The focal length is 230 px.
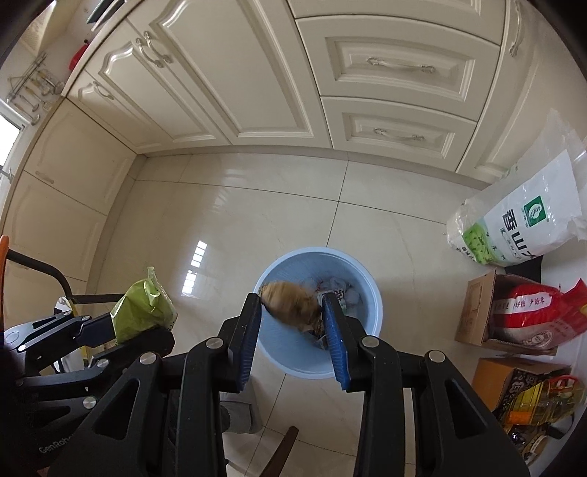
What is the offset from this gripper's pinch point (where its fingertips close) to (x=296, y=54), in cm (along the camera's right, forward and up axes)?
(1.7, 23.8, 43.9)

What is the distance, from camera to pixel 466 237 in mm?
491

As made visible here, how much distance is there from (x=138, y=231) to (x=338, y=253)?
105.1 cm

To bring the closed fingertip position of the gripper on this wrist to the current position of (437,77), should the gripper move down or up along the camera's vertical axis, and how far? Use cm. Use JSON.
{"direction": "up", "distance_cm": 36.3}

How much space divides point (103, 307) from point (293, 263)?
116.9 centimetres

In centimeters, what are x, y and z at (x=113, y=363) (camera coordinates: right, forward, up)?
(-8.6, 7.4, -6.0)

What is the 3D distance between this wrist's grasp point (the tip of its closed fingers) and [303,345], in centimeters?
45.4

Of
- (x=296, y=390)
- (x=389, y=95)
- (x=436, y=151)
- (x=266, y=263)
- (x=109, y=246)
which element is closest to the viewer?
(x=389, y=95)

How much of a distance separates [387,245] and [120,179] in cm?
142.6

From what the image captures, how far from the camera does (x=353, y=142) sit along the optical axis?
61.4 cm

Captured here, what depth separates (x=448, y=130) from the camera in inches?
15.98

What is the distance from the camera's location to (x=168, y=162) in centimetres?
107.5

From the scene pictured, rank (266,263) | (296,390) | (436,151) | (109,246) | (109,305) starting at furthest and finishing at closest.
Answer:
(109,246) > (109,305) > (266,263) > (296,390) > (436,151)

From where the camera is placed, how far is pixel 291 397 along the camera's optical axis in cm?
55.9

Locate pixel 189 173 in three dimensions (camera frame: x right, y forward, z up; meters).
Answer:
(-0.470, 0.977, 0.324)

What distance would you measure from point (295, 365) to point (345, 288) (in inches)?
9.51

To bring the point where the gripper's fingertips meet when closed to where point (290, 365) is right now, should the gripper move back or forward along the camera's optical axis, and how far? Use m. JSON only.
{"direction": "forward", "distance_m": 0.245}

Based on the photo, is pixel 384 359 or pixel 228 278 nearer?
pixel 384 359

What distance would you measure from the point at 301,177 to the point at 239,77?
0.406 meters

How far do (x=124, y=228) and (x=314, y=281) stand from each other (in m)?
1.117

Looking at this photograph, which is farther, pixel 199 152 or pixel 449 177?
pixel 199 152

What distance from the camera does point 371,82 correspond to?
1.249 ft

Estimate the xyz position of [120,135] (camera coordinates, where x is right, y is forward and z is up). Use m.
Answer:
(-0.947, 0.912, 0.596)

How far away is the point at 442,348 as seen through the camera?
47.8 cm

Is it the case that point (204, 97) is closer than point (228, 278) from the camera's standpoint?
Yes

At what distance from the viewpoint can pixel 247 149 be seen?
0.870 m

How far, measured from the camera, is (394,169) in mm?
677
